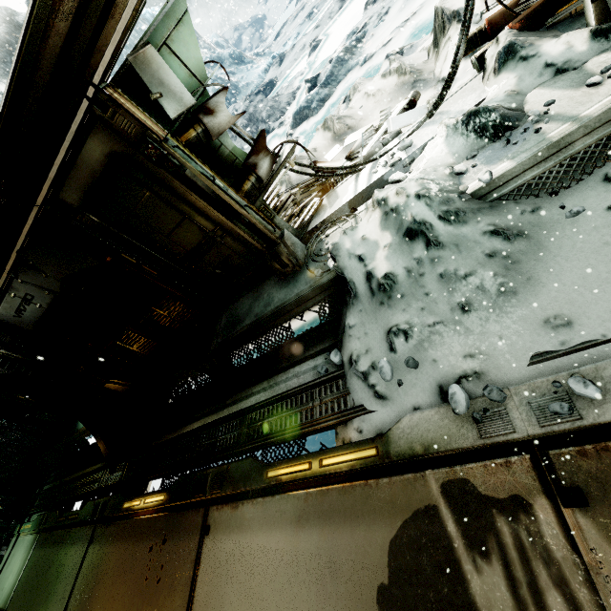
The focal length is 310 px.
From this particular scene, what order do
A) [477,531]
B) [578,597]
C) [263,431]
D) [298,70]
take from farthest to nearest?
[298,70]
[263,431]
[477,531]
[578,597]

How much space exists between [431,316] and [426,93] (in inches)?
168

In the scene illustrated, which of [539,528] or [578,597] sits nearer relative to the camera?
[578,597]

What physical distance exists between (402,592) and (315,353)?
224cm

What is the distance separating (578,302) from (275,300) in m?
3.09

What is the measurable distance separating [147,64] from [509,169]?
3.59 m

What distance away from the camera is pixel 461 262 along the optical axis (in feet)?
8.58

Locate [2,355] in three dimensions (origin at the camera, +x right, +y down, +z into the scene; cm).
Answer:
(-567, 94, 571)

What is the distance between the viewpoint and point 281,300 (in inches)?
160

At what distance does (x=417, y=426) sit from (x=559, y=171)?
2.39 m

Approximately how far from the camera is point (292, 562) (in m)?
2.66

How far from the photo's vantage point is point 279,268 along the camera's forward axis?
4180 millimetres

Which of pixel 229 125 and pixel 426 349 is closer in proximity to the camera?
pixel 426 349

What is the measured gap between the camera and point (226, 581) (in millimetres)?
3035

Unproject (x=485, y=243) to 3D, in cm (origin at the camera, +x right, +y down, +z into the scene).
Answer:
(150, -51, 255)

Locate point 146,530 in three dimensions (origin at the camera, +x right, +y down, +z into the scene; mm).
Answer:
(-2303, 3257, 4426)

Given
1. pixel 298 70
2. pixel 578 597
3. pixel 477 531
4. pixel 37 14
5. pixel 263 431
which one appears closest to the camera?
pixel 578 597

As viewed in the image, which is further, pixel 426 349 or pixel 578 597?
pixel 426 349

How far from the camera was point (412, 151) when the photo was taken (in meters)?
3.65

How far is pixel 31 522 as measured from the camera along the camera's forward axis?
8.23 meters

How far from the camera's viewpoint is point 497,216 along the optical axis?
8.47 ft

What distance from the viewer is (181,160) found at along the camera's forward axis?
10.6 feet

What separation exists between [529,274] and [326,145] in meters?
5.29
